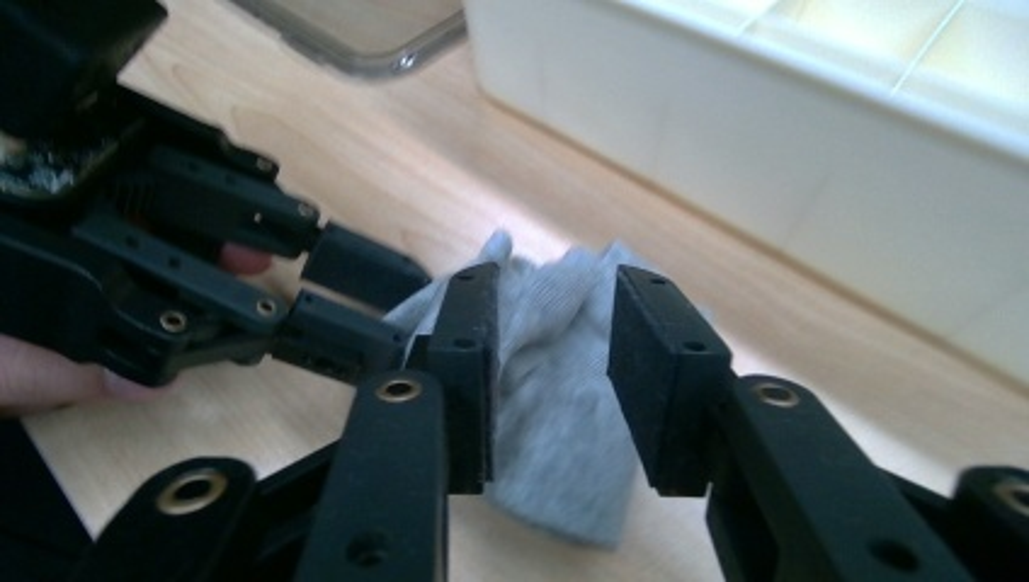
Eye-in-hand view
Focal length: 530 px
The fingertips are 6.9 centimetres off the table.
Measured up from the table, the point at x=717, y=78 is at 6.4 centimetres.
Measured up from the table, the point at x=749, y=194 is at 2.6 centimetres.
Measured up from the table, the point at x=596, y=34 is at 6.1 centimetres.
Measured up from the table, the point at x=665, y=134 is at 3.3 centimetres.
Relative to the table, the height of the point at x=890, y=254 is 3.0 centimetres.
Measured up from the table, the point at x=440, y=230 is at 0.0 centimetres.
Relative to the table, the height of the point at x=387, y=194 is 0.0 centimetres.
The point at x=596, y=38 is 6.0 centimetres above the table.
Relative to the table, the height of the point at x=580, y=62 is 4.7 centimetres.
